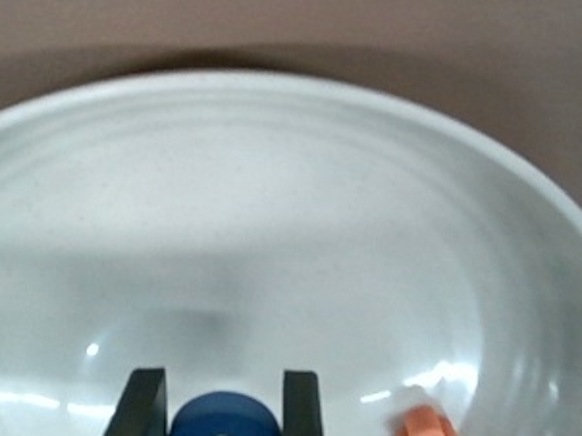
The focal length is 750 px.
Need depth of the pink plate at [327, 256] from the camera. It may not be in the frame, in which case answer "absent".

absent

Where in the image can you see the beige plate? It may not be in the frame, in which case answer "absent".

[2, 240]

